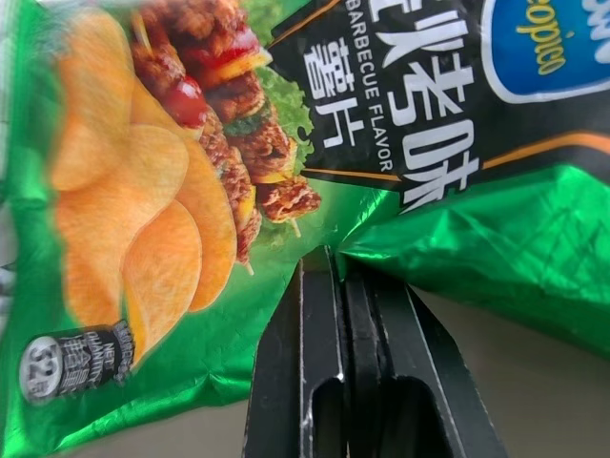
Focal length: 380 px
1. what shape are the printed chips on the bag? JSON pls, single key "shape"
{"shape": "oval"}
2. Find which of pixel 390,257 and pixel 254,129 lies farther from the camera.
Pixel 254,129.
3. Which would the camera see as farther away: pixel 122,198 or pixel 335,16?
Pixel 122,198.
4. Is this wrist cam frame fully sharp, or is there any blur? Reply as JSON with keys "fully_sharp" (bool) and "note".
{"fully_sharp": false, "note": "some blur, most obvious toward the left side"}
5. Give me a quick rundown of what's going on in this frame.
A black gripper reaches up from the bottom with its jaws at the edge of a shiny green bag of barbecue flavor chips. The bag fills most of the view and has chips and meat skewers printed on it. Behind it, at the bottom, is a plain greyish surface.
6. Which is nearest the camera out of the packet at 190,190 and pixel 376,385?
Pixel 376,385.
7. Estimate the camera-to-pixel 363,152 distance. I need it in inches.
3.5 inches.
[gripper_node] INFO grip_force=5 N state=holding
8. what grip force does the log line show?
The log shows a grip force of 5 N.
